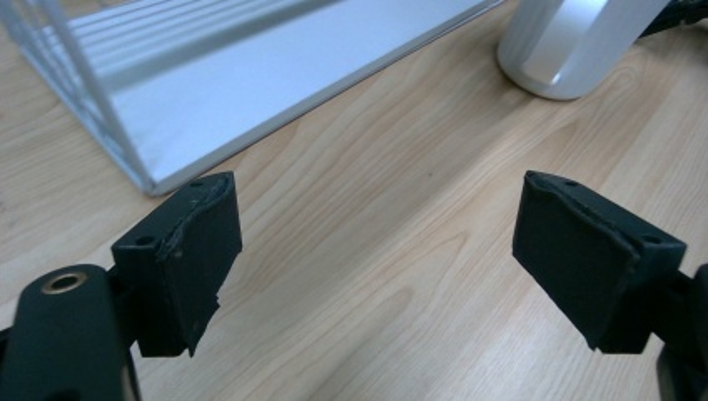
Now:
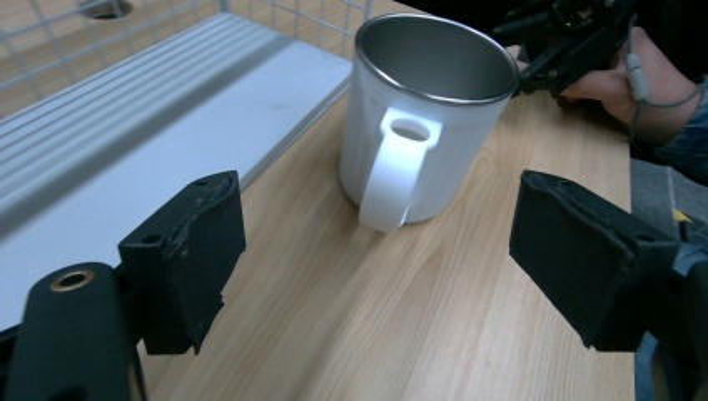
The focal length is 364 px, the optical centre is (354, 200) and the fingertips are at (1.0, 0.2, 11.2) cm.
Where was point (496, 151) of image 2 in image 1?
[640, 71]
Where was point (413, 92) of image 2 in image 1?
out of view
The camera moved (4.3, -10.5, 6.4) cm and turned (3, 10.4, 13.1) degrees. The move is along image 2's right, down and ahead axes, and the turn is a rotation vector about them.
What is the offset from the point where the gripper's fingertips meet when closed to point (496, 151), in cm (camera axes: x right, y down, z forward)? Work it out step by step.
Match in image 1: (640, 71)
Lens distortion: small
With the camera's turn undone = (640, 71) rotated by (-3, -10.4, -13.1) degrees = (513, 57)
Disparity in y = 57 - 151 = -94 px
Pixels from centre = 57 - 200 = -143 px
Depth = (focal length · move down - pixels from centre · move ahead) / disparity = (364 · (-10.5) - (-143) · 6.4) / (-94) = (-3822 - (-915.2)) / (-94) = -2906.8 / (-94) = 30.9 cm
Right of the camera ≈ 12.2 cm
Down from the camera ≈ -4.2 cm
From the fingertips = (right, down, depth) - fingertips = (12.2, -4.2, 30.9) - (1.0, 0.2, 11.2) = (11.2, -4.4, 19.7) cm
If I closed now, would that point be between the fingertips? no
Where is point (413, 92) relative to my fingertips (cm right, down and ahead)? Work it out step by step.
Match in image 1: out of view, so can't triangulate
Depth by eye ≈ 16.9 cm
Right of the camera = (x - centre x) · depth / focal length = (413 - 354) · 16.9 / 364 = 2.7 cm
Down from the camera = (y - centre y) · depth / focal length = (92 - 200) · 16.9 / 364 = -5.0 cm
From the fingertips = (right, down, depth) - fingertips = (2.7, -5.0, 16.9) - (1.0, 0.2, 11.2) = (1.7, -5.2, 5.7) cm
If I closed now, would that point be between the fingertips? no
